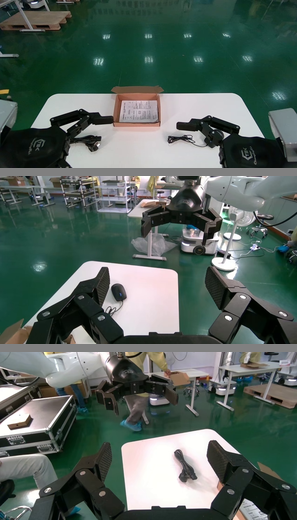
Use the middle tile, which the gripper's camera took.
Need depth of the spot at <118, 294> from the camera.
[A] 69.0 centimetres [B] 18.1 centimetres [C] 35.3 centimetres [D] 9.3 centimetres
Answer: A
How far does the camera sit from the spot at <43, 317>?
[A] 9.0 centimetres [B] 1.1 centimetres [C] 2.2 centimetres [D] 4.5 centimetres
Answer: A
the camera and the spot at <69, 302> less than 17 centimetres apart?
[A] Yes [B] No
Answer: A
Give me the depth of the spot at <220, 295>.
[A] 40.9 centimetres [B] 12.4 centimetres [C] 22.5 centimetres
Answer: B
